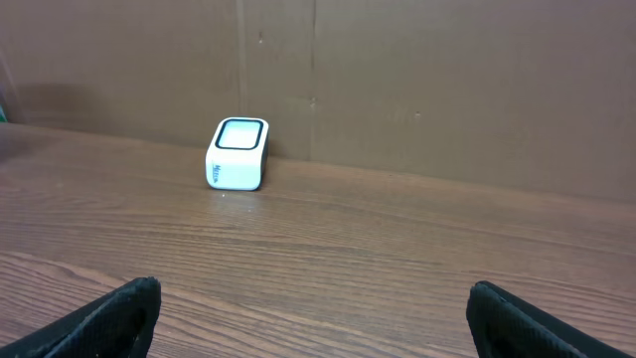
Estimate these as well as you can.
Can the hand, opened 200 millimetres, get around the white barcode scanner at [237, 150]? (yes/no)
Yes.
What depth does the camera see the white barcode scanner at [237, 150] at? Tell me briefly.
That's 526 millimetres.
